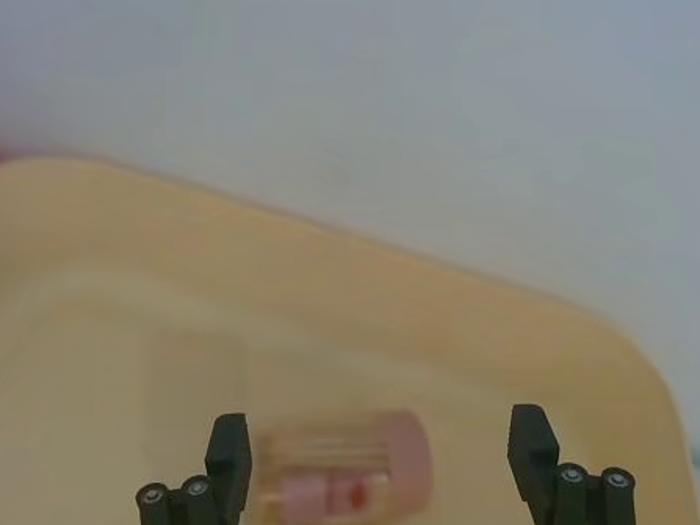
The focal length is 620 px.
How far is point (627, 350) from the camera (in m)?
0.307
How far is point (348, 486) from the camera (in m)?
0.278
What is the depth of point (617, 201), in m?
0.256
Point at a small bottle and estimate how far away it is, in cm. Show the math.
Location: (345, 478)
Endpoints: (257, 489), (431, 458)
Span in the image = sqrt((431 - 257)^2 + (489 - 458)^2) = 177 px
Real span ≈ 8.5 cm
Depth = focal length * real span / span in the image = 620 * 8.5 / 177 = 29.8 cm
